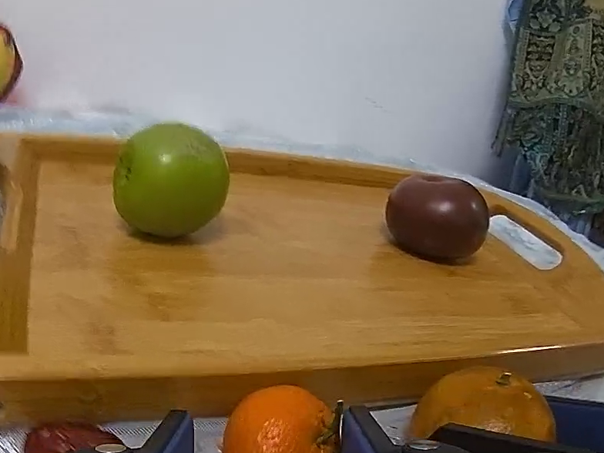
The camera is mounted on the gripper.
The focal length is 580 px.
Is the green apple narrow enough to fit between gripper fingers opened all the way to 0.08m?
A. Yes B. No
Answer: A
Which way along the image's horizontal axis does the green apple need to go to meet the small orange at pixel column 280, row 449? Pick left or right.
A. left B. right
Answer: B
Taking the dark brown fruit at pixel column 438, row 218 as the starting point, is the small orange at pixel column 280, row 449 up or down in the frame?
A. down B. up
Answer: A
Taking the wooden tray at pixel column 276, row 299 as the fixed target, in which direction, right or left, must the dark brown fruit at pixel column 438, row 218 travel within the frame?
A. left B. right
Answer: A
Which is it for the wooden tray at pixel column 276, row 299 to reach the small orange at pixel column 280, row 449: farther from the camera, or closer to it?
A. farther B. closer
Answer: B
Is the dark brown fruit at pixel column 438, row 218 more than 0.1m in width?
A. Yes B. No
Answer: B
